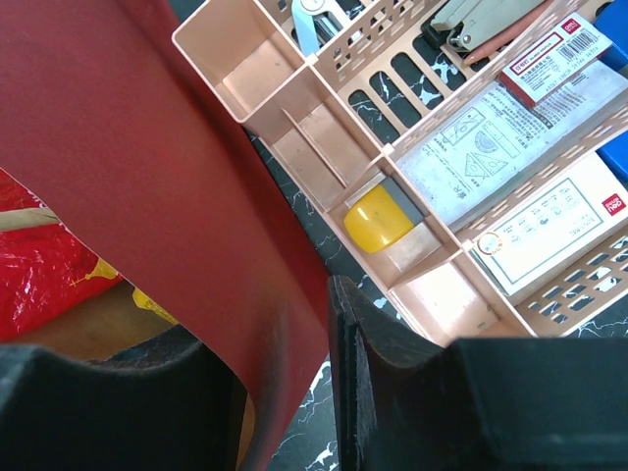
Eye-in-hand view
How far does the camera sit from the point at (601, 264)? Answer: It's 27.2 cm away.
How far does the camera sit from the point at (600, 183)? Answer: It's 27.5 cm away.
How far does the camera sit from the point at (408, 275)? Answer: It's 30.0 cm away.
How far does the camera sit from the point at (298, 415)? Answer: It's 35.7 cm away.
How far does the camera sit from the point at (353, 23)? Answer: It's 25.2 cm away.
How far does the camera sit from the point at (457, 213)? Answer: It's 31.4 cm away.
